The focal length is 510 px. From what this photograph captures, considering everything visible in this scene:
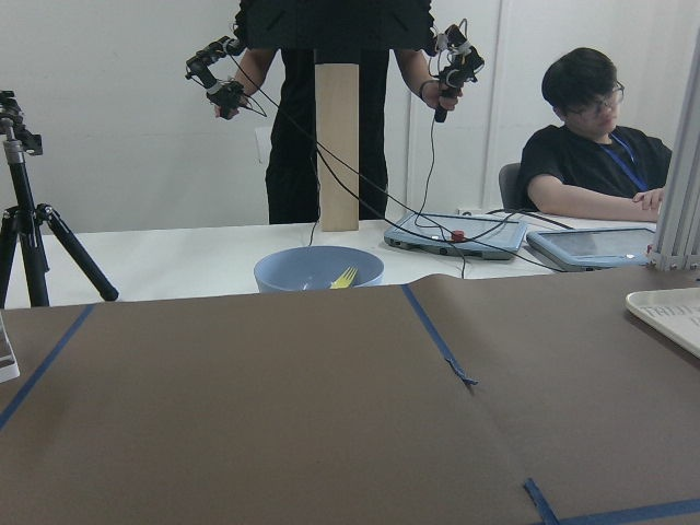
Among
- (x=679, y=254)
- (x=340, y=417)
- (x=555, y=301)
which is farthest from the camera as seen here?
(x=679, y=254)

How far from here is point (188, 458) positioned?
1.240 feet

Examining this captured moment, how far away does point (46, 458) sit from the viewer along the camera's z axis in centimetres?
37.9

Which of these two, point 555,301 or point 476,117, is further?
point 476,117

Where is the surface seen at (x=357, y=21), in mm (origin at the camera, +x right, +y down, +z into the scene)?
(14, -532, 1108)

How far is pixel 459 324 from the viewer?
57.6 centimetres

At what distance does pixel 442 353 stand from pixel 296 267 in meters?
0.374

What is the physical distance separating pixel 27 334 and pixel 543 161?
1363 millimetres

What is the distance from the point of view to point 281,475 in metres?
0.362

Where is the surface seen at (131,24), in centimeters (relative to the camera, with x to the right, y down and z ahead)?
(-92.8, -102.2, 215.1)

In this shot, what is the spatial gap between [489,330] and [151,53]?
2.172m

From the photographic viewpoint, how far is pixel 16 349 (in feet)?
1.728

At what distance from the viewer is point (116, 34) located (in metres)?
2.154

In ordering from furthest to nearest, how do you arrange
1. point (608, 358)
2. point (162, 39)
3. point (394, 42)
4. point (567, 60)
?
point (162, 39), point (567, 60), point (394, 42), point (608, 358)

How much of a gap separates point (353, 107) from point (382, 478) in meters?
0.963

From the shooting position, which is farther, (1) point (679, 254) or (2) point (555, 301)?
(1) point (679, 254)

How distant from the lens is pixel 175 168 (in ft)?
7.838

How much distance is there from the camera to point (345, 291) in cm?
66.4

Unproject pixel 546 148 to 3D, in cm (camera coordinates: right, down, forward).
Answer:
(58.5, -35.1, 152.1)

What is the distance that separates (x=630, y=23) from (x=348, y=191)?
7.110 feet

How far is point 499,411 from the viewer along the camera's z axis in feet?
1.406

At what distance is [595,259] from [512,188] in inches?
25.26
